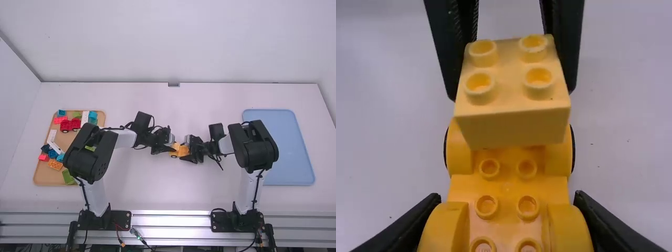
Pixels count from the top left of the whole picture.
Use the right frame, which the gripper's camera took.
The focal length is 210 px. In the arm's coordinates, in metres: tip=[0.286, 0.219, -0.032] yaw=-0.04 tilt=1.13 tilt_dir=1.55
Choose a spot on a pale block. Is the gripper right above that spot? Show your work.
Pale block: at (512, 123)
Spot straight below the gripper: (506, 203)
Error right in the image ≈ 0.005 m
Error up in the image ≈ 0.006 m
Image right, in the arm's axes = (cos(yaw), sin(yaw)) = (cos(-0.04), sin(-0.04)) = (0.999, -0.040)
Image up, in the arm's axes = (-sin(yaw), cos(yaw)) = (0.040, 0.999)
Move = error right * image right + error up * image up = 0.005 * (0.999, -0.040) + 0.006 * (0.040, 0.999) = (0.005, 0.006) m
New position = tip + move = (0.286, 0.219) + (0.005, 0.006) = (0.291, 0.225) m
Length of the move = sqrt(0.005^2 + 0.006^2) = 0.008 m
Lined up (within 0.02 m)? 0.008 < 0.02, so yes
